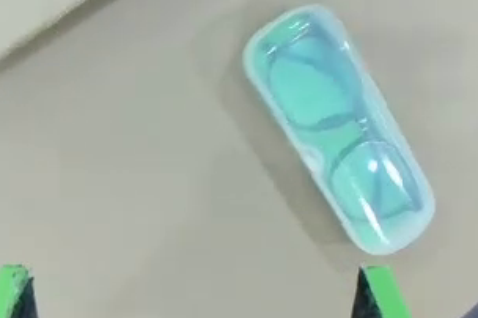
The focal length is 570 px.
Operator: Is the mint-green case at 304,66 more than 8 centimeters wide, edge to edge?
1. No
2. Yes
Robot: 1. No
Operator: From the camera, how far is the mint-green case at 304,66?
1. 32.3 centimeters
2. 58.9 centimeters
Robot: 1. 32.3 centimeters
